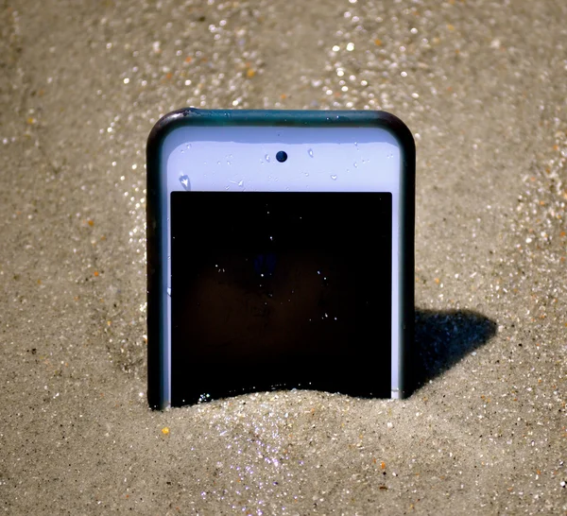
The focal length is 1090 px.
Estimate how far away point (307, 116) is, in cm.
24.6
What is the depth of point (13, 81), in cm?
31.2
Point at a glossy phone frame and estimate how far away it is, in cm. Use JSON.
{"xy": [277, 119], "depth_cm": 24.6}
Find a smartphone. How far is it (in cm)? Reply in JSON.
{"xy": [278, 253], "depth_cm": 24.8}
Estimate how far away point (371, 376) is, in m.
0.249
